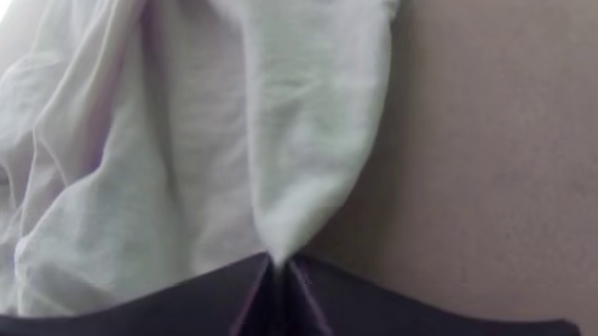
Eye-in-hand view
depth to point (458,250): 10.2 centimeters
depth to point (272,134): 11.9 centimeters
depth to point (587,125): 9.3 centimeters
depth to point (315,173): 11.4 centimeters
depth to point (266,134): 11.9 centimeters
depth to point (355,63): 12.4 centimeters
